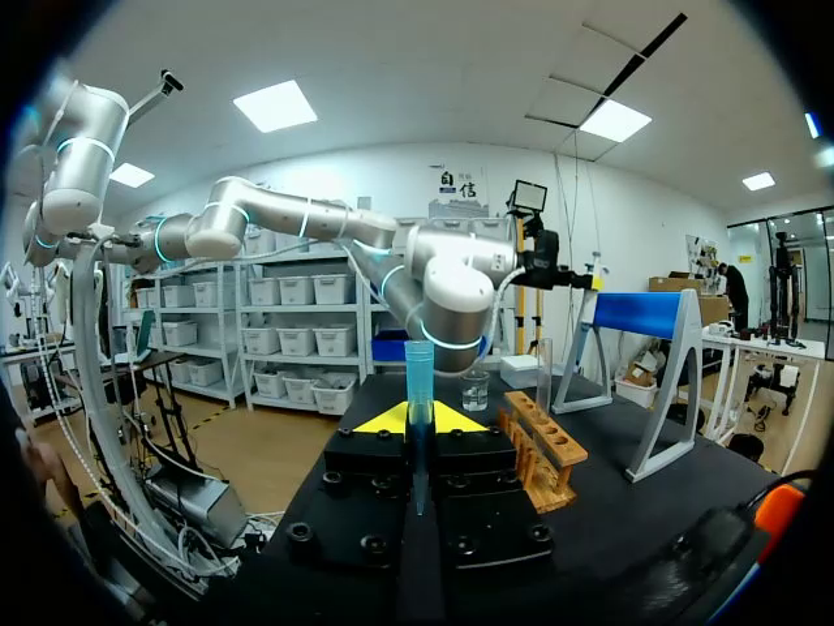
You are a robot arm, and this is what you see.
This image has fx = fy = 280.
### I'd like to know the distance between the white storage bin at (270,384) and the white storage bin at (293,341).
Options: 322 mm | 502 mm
502 mm

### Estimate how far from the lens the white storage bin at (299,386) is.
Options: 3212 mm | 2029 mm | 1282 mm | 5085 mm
2029 mm

